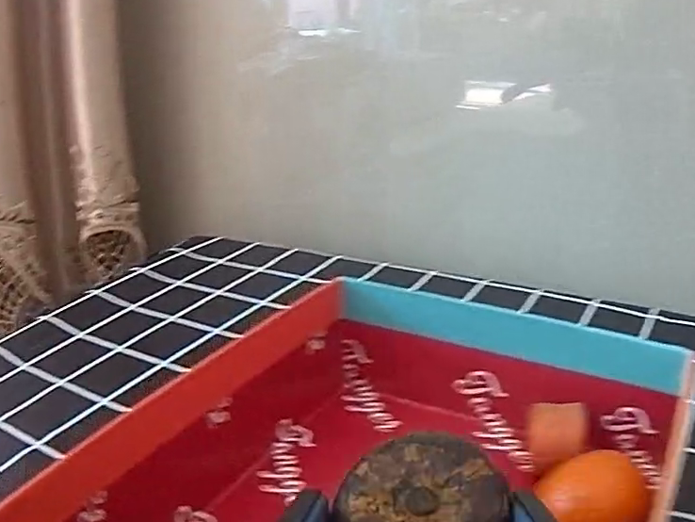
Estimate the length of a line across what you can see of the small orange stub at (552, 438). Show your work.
Real size: about 2.5 cm
Opposite edges: (525, 439), (588, 438)
Apparent size = sqrt((588 - 525)^2 + (439 - 438)^2) = 63 px
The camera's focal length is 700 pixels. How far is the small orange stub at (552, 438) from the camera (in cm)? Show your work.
Distance = focal length * real size / apparent size = 700 * 2.5 / 63 = 27.8 cm
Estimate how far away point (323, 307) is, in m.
0.32
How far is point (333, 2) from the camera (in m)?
0.50
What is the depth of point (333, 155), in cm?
55.0
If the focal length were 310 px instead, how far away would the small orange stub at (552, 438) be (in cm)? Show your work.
Distance = focal length * real size / apparent size = 310 * 2.5 / 63 = 12.3 cm
